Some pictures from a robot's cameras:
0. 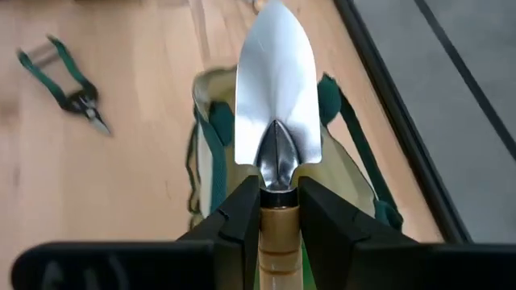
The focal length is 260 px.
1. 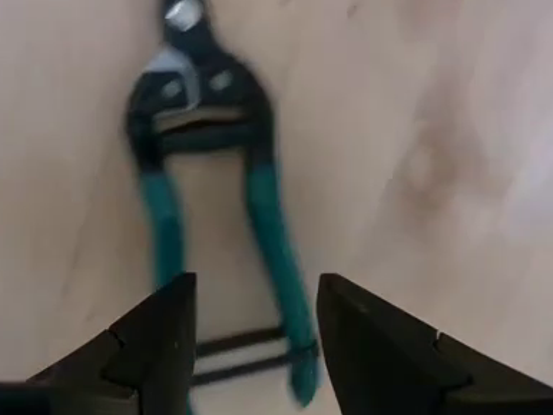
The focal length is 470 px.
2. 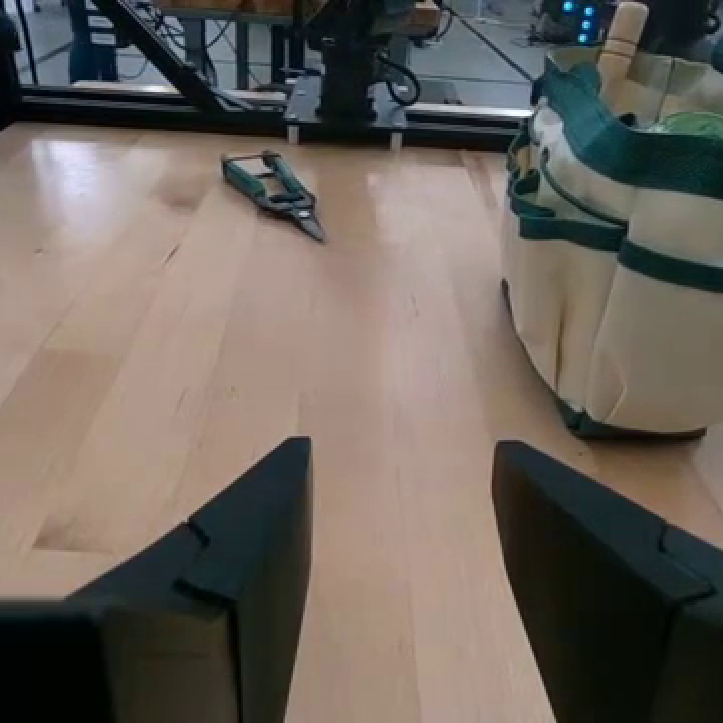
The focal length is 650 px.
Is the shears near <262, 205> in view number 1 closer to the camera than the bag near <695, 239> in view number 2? yes
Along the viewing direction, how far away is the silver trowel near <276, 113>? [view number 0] ~10.3 centimetres
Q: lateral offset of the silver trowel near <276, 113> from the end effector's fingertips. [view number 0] left: 0.3 centimetres
